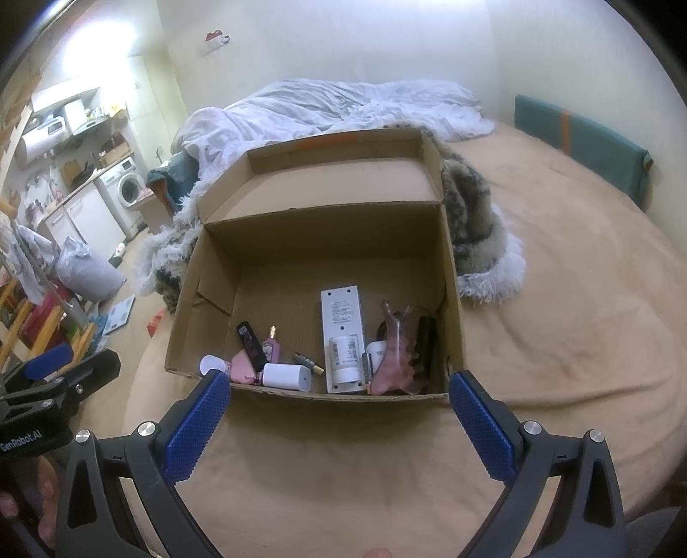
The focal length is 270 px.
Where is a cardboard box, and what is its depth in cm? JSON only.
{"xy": [301, 217], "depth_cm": 27.6}
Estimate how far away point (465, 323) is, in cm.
30.2
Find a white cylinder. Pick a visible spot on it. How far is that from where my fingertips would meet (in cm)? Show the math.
Where the fingertips would meet: pixel (344, 369), depth ~ 12.9 cm
White cylinder: pixel (284, 376), depth ~ 26.0 cm
Ahead = object depth - fingertip depth = 26.0 - 12.9 = 13.1 cm
Right of the fingertips ~ -6.0 cm
Down from the fingertips ~ 4.6 cm
Distance = sqrt(ahead**2 + right**2 + down**2) = sqrt(13.1**2 + (-6.0)**2 + 4.6**2) = 15.1 cm
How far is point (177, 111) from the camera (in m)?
2.342
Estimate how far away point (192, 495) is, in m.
0.198
